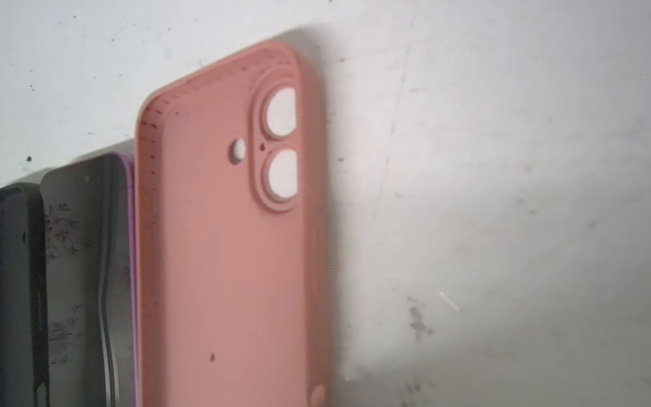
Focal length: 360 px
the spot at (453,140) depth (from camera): 0.086 meters
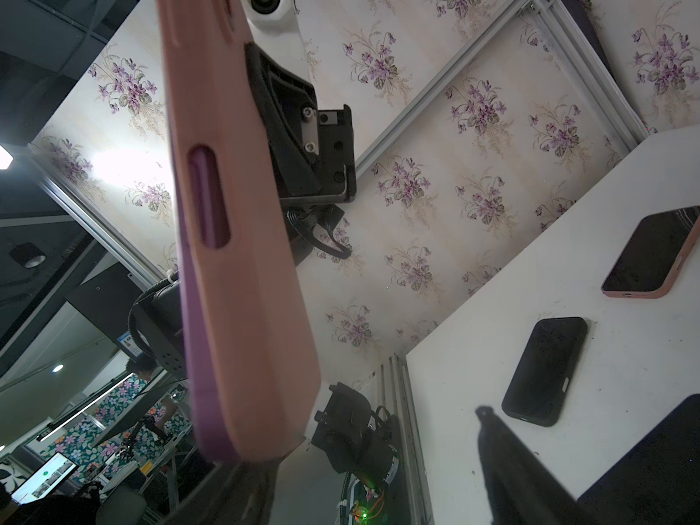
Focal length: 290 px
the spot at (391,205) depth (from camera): 0.710 meters
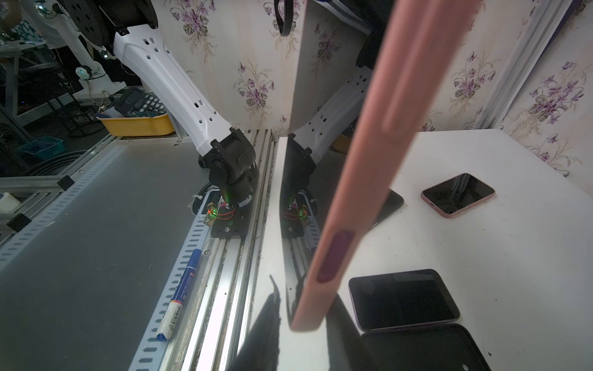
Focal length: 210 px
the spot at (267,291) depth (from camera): 0.337 meters
